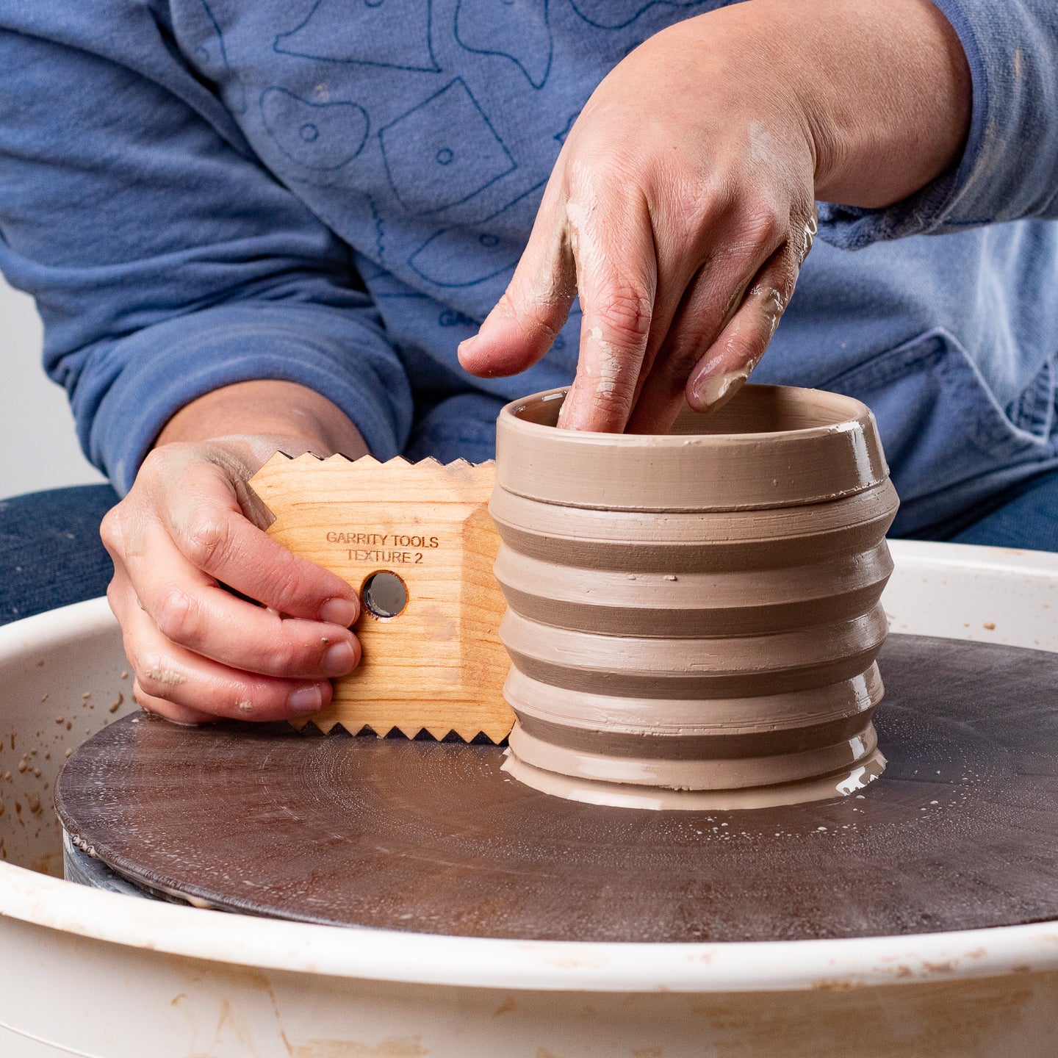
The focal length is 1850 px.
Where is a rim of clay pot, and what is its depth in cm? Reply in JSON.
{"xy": [696, 455], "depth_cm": 47.6}
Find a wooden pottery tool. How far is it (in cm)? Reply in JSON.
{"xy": [404, 586], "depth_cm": 58.0}
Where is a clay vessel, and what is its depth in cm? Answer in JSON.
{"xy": [696, 602], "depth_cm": 48.6}
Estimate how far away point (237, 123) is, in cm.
86.8
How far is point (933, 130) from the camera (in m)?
0.616
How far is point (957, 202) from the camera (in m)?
0.639
